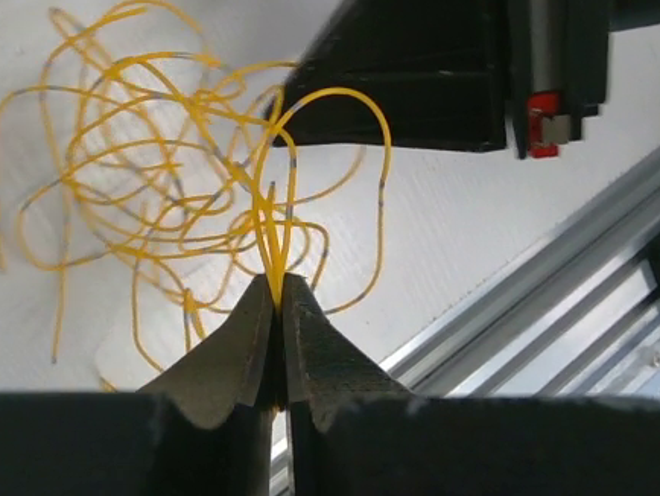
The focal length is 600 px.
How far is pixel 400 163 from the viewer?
0.994ft

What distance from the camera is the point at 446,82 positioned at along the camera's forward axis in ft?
0.575

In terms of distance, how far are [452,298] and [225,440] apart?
0.294 m

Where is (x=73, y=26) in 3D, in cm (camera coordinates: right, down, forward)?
(-10.3, -8.9, 22.8)

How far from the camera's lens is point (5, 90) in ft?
0.721

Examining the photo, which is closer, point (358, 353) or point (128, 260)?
point (358, 353)

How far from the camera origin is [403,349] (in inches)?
12.51

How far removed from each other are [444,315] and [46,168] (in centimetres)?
21.1

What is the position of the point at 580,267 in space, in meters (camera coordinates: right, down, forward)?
(0.148, 0.011, 0.367)

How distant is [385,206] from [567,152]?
0.125 m

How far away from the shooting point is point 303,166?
11.02 inches

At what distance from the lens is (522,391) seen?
35.7 centimetres

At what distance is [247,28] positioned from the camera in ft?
0.850

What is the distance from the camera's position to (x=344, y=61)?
18.2cm

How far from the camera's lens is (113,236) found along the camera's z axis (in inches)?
9.65

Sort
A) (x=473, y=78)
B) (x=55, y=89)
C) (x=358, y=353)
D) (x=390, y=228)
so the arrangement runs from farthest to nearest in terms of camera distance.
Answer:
1. (x=390, y=228)
2. (x=55, y=89)
3. (x=473, y=78)
4. (x=358, y=353)

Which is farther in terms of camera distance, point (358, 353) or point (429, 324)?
point (429, 324)

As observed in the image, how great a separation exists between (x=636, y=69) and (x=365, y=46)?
0.262m

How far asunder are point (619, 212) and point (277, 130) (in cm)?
26.1

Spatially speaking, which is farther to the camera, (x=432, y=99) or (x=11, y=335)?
(x=11, y=335)

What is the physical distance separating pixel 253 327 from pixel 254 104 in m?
0.180

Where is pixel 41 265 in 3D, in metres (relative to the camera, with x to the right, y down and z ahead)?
(-0.117, 0.007, 0.234)

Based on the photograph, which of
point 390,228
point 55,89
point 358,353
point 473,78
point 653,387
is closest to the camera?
point 358,353
